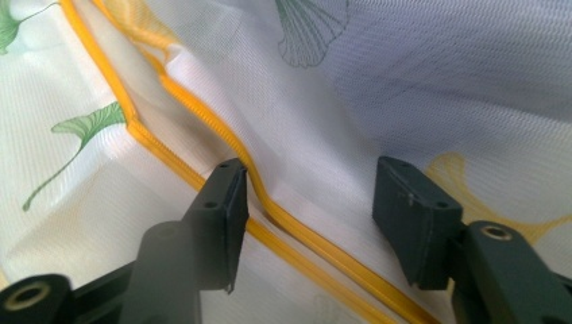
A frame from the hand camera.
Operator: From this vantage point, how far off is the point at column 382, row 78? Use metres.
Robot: It's about 0.093m away.
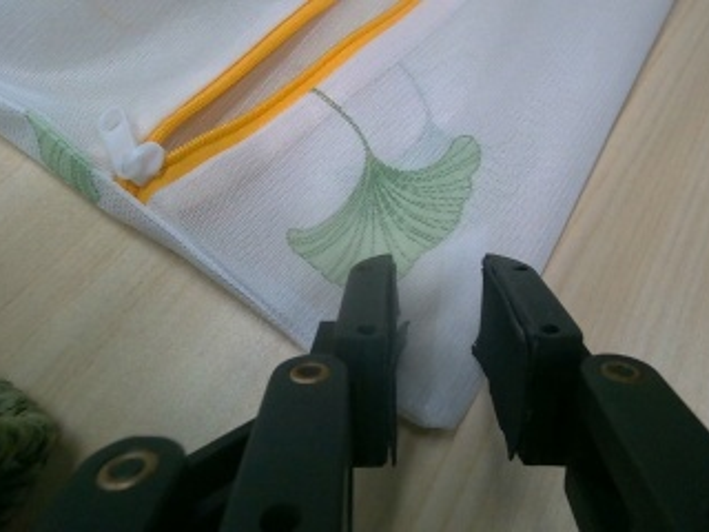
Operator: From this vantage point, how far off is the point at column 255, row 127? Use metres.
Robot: It's about 0.133m away.
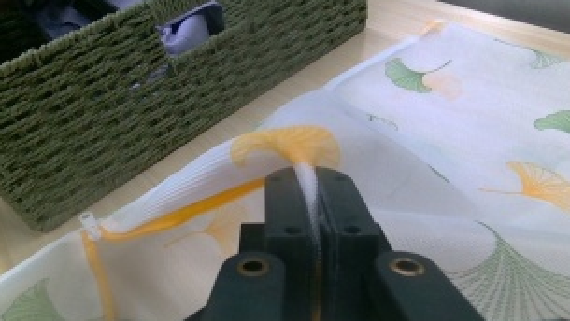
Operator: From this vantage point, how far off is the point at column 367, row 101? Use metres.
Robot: It's about 0.354m away.
